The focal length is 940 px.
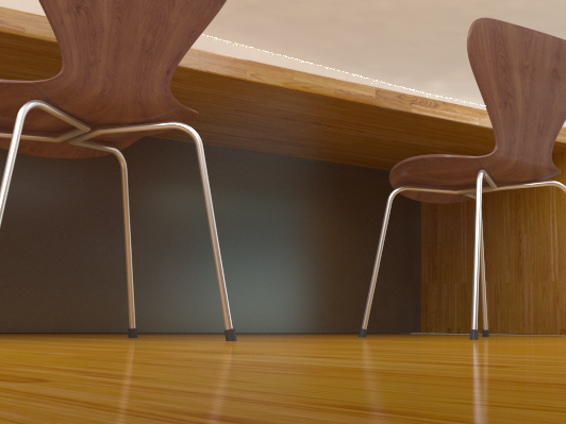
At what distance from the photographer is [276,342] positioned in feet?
4.77

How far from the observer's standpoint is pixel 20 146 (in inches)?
69.2

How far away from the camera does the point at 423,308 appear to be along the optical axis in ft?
10.7

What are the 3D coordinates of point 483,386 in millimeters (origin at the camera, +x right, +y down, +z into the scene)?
(90, 79, 424)

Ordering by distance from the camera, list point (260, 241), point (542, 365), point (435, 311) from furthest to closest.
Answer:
point (435, 311) > point (260, 241) > point (542, 365)

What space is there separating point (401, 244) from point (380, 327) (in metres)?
0.30

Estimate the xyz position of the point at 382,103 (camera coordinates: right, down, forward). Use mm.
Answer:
(245, -268, 2310)

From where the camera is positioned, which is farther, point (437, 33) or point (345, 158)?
point (437, 33)

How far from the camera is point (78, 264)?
2.61m

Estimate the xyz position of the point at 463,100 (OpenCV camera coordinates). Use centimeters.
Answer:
(220, -136, 1133)

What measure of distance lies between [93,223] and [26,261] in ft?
0.68

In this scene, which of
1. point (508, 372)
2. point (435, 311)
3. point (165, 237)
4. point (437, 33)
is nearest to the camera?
point (508, 372)

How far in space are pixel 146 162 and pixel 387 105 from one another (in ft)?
2.58

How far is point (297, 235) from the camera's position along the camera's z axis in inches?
119

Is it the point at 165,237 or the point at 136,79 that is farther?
the point at 165,237

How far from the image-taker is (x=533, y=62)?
206cm

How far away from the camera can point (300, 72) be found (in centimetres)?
218

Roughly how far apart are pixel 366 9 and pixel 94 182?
6.29 m

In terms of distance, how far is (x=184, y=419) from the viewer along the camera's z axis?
0.28 metres

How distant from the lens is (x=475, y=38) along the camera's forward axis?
198 centimetres

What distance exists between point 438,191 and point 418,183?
0.17 ft

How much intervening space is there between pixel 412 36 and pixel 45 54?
7583 millimetres
